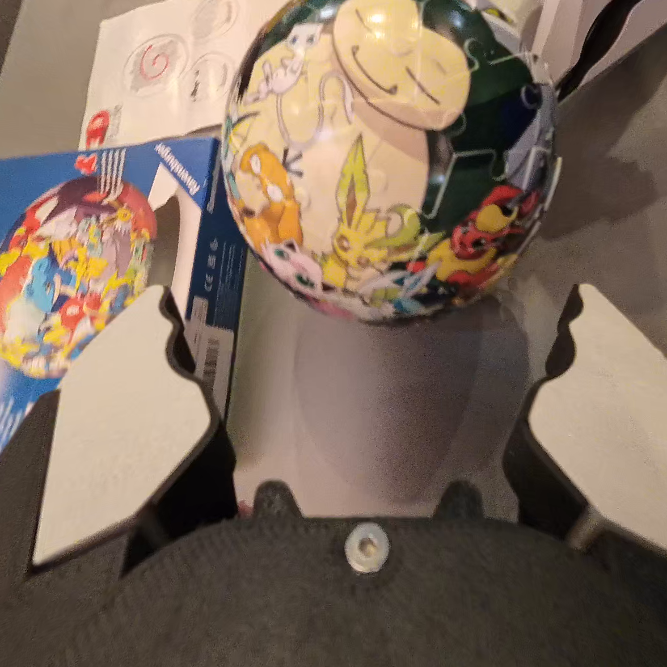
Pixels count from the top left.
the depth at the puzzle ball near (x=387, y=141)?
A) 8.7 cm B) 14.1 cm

A

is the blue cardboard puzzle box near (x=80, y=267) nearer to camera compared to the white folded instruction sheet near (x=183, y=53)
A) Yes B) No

A

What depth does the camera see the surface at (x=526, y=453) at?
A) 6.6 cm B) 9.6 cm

A

